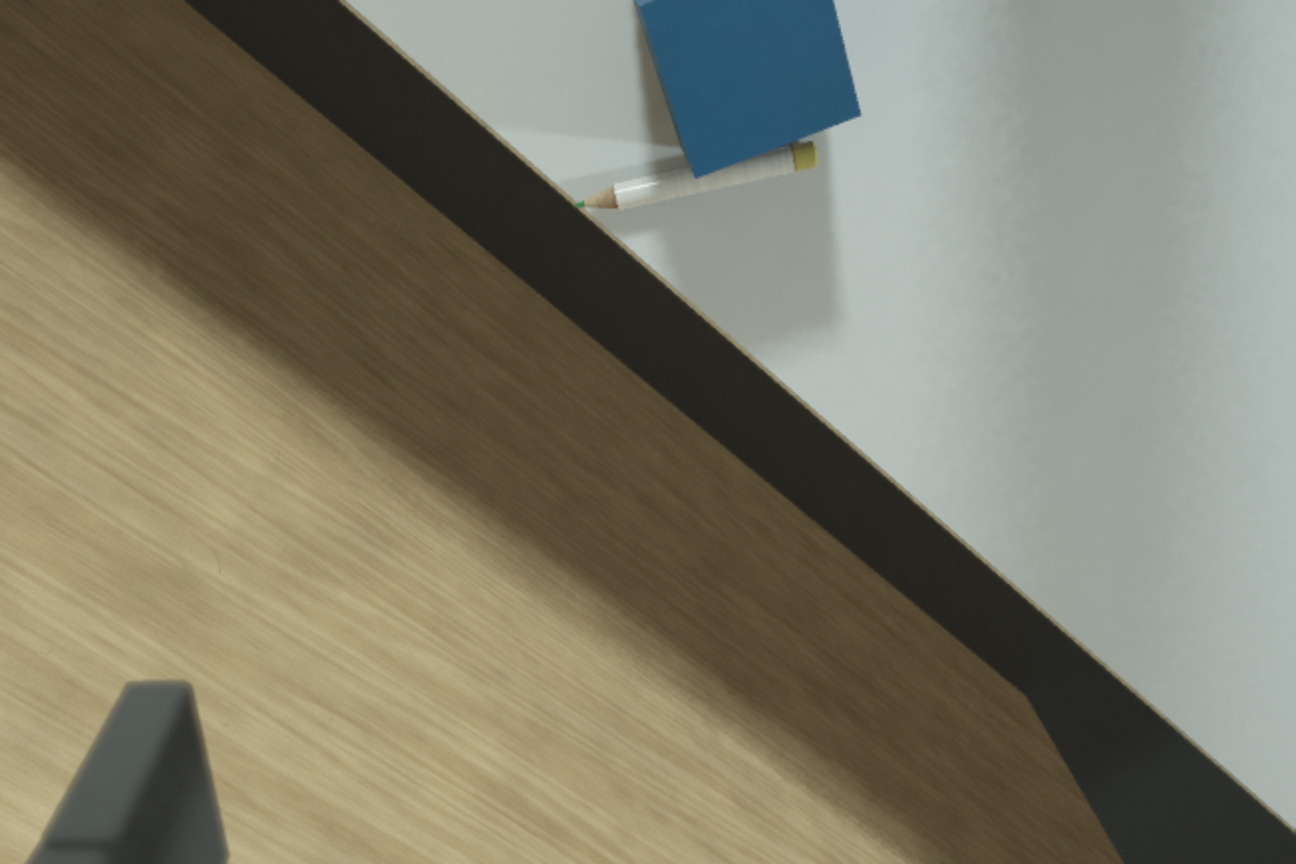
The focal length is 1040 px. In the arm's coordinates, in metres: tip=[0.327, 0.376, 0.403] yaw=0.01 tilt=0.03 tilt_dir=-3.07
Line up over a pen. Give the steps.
Pen: at (688, 185)
Spot straight below the gripper: (628, 147)
Error right in the picture ≈ 0.022 m
Error up in the picture ≈ -0.012 m
Picture right, in the arm's axes = (cos(yaw), sin(yaw)) = (cos(0.01), sin(0.01)) = (1.000, 0.010)
Picture up, in the arm's axes = (-sin(yaw), cos(yaw)) = (-0.010, 1.000)
Move = error right × picture right + error up × picture up = 0.022 × (1.000, 0.010) + (-0.012) × (-0.010, 1.000) = (0.022, -0.012) m
New position = tip + move = (0.327, 0.376) + (0.022, -0.012) = (0.349, 0.364) m
Length of the move = √(0.022² + (-0.012)²) = 0.025 m
Lined up before moving (within 0.02 m)? 0.025 ≥ 0.02, so no
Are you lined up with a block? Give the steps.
Block: at (748, 74)
Spot straight below the gripper: (628, 147)
Error right in the picture ≈ 0.033 m
Error up in the picture ≈ 0.031 m
Picture right, in the arm's axes = (cos(yaw), sin(yaw)) = (cos(0.01), sin(0.01)) = (1.000, 0.010)
Picture up, in the arm's axes = (-sin(yaw), cos(yaw)) = (-0.010, 1.000)
Move = error right × picture right + error up × picture up = 0.033 × (1.000, 0.010) + 0.031 × (-0.010, 1.000) = (0.033, 0.031) m
New position = tip + move = (0.327, 0.376) + (0.033, 0.031) = (0.360, 0.407) m
Length of the move = √(0.033² + 0.031²) = 0.045 m
Lined up (within 0.02 m)? 0.045 ≥ 0.02, so no
